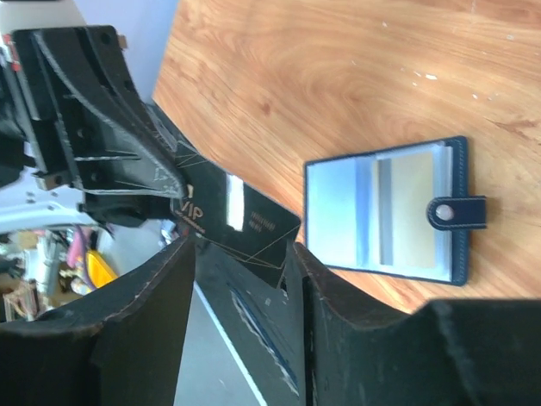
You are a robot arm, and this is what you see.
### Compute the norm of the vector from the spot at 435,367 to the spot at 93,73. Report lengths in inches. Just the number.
9.2

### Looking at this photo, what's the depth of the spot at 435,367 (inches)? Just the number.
1.6

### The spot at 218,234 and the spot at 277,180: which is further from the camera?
spot at 277,180

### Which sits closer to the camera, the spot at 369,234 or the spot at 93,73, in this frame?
spot at 93,73

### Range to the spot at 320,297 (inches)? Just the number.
3.4

